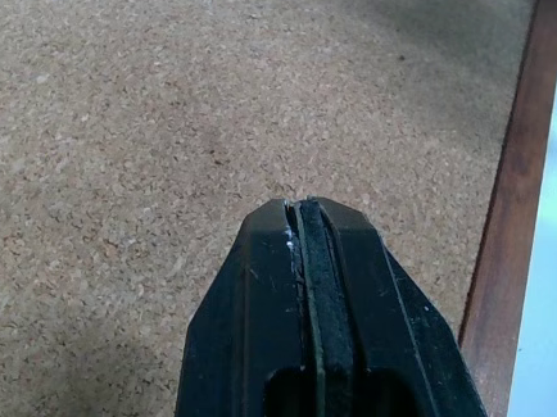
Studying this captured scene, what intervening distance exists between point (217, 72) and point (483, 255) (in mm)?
121

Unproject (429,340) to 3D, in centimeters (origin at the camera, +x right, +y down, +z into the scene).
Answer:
(1.9, 1.6, 6.5)

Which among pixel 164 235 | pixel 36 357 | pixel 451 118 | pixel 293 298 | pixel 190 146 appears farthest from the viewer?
pixel 451 118

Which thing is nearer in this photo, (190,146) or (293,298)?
(293,298)

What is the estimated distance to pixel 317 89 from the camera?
20.9cm

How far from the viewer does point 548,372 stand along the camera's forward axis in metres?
0.167

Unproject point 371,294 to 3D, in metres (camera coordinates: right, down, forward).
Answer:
(0.012, 0.011, 0.068)

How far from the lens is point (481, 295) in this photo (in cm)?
17.3

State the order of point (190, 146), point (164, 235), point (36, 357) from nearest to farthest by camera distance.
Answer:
1. point (36, 357)
2. point (164, 235)
3. point (190, 146)

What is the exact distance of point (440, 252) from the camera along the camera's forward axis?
0.588 ft

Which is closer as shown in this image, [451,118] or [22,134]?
[22,134]

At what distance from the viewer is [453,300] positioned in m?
0.169

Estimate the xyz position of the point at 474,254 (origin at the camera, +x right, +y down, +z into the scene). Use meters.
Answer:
(0.068, 0.016, 0.182)

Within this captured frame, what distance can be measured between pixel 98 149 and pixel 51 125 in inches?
0.74

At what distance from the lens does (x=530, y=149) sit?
219 mm

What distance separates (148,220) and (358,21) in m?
0.147

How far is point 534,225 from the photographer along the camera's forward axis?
197 millimetres

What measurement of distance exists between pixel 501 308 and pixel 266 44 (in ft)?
0.451

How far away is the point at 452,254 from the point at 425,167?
3.8 centimetres

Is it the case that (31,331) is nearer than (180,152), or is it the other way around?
(31,331)

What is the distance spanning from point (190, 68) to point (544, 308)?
15.6 centimetres

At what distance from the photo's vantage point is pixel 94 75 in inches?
7.20

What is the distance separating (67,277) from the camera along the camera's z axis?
0.140m
